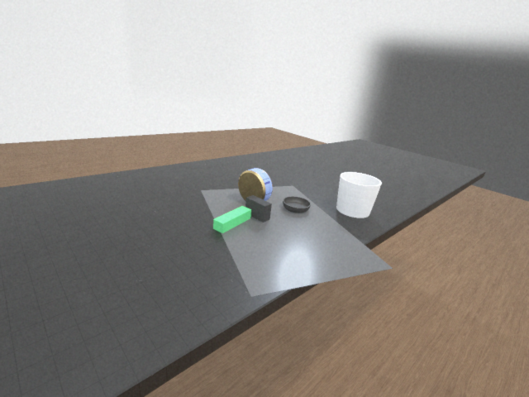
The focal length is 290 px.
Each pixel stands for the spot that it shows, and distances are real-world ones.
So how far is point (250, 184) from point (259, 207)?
approx. 3.2 inches

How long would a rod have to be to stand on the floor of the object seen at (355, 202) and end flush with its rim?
approx. 3.1 inches

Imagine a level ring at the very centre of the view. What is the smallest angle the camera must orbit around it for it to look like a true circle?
approx. 66°

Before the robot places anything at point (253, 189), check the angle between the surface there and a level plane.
approx. 90°

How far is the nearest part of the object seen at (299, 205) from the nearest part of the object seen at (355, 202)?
approx. 2.8 inches

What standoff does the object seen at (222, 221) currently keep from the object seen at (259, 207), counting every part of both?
approx. 0.3 inches

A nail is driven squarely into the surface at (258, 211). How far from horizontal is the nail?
approx. 0°

